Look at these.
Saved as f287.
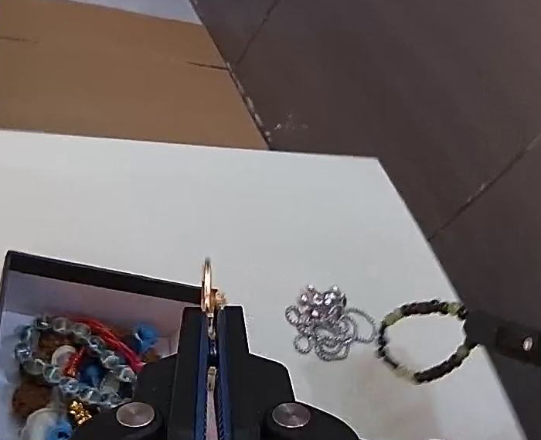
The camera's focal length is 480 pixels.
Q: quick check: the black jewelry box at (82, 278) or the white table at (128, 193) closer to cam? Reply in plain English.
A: In the depth comparison of the black jewelry box at (82, 278) and the white table at (128, 193), the closer one is the black jewelry box.
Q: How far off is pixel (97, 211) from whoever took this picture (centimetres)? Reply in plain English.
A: The distance between the lens and pixel (97, 211) is 29.1 centimetres.
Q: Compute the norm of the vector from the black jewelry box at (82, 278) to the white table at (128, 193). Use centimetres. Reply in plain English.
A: The distance of the black jewelry box at (82, 278) from the white table at (128, 193) is about 12.0 centimetres.
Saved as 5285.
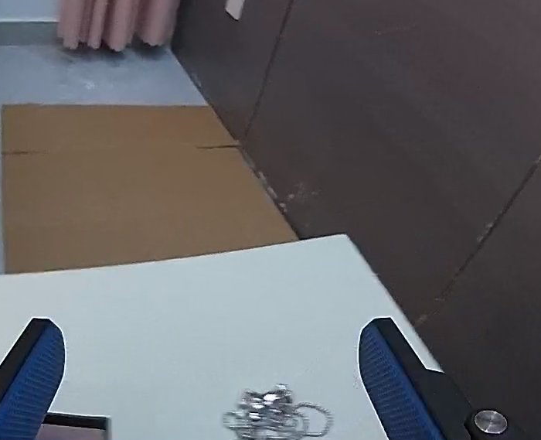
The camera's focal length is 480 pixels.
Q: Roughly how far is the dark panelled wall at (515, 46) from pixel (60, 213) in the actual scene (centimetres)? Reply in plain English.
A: The 3D distance between the dark panelled wall at (515, 46) and pixel (60, 213) comes to 95.8 centimetres.
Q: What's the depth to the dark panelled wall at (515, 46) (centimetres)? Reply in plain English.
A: The z-distance from the camera to the dark panelled wall at (515, 46) is 64.5 centimetres.
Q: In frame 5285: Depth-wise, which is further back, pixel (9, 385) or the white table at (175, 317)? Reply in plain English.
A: Of pixel (9, 385) and the white table at (175, 317), the one farther from the camera is the white table at (175, 317).
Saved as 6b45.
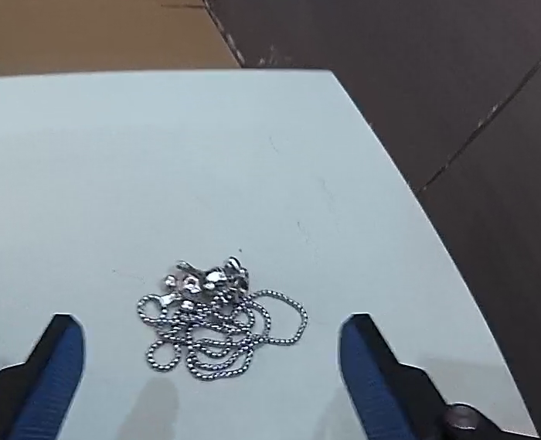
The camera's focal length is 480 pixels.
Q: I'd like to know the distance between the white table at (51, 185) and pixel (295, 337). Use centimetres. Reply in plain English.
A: A string stretched from the white table at (51, 185) to pixel (295, 337) would measure 14.1 centimetres.
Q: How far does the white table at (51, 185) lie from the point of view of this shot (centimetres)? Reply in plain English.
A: The camera is separated from the white table at (51, 185) by 21.5 centimetres.
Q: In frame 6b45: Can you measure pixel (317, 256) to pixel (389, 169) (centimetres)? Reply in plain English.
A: The real-world distance between pixel (317, 256) and pixel (389, 169) is approximately 10.5 centimetres.
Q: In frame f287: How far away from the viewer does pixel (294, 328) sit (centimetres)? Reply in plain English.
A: The range from the camera to pixel (294, 328) is 32.4 centimetres.
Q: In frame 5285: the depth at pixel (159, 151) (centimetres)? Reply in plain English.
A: Pixel (159, 151) sits 127.3 centimetres from the camera.
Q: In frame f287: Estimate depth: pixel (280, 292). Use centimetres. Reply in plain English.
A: The camera is separated from pixel (280, 292) by 33.5 centimetres.
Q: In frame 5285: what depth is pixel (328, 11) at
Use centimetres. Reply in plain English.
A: Relative to the camera, pixel (328, 11) sits at a depth of 100.5 centimetres.
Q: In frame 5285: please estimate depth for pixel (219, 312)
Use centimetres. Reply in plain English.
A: The distance from the camera to pixel (219, 312) is 38.6 centimetres.
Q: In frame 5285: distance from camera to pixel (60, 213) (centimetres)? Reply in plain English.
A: Pixel (60, 213) has a depth from the camera of 98.9 centimetres.
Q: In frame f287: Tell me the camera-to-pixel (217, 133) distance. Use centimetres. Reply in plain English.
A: From where the picture was taken, pixel (217, 133) is about 114.5 centimetres away.
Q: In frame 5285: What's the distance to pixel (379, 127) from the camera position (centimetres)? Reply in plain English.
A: Pixel (379, 127) appears at a camera distance of 92.3 centimetres.
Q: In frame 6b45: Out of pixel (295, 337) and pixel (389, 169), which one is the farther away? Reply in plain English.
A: Out of pixel (295, 337) and pixel (389, 169), the one further from the camera is pixel (389, 169).
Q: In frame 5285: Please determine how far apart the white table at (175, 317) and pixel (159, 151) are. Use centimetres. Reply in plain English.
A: Straight-line distance, the white table at (175, 317) to pixel (159, 151): 97.2 centimetres.
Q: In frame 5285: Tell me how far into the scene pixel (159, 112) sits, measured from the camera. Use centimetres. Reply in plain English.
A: Pixel (159, 112) sits 141.7 centimetres from the camera.
